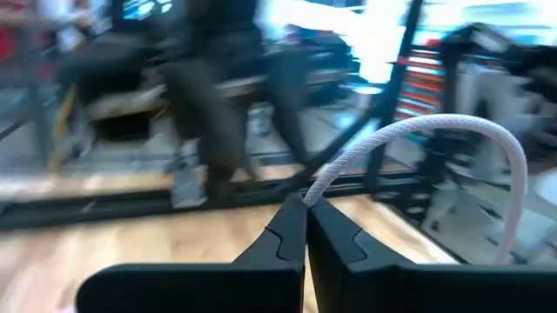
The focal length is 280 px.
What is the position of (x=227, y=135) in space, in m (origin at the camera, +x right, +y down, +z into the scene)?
(-0.028, -0.013, 0.151)

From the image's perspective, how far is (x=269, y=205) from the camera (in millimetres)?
569

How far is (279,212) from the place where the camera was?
87 millimetres

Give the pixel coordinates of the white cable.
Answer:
(416, 125)

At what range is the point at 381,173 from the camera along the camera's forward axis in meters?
0.665

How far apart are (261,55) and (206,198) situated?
386 mm

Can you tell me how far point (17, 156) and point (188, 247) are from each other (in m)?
2.306

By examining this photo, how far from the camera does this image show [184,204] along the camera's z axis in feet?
1.674

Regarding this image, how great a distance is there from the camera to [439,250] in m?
0.499

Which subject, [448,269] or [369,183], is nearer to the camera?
[448,269]

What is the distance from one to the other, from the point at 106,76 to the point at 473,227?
7.201 feet

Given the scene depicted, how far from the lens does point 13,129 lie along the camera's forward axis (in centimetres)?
228.8

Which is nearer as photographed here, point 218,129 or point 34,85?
point 218,129

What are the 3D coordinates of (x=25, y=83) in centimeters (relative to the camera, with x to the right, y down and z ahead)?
(-142.2, -42.7, 155.6)

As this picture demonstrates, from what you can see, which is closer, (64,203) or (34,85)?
(64,203)

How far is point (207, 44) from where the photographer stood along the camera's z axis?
17.9 centimetres

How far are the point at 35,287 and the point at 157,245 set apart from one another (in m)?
0.143

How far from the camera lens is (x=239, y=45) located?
0.605ft
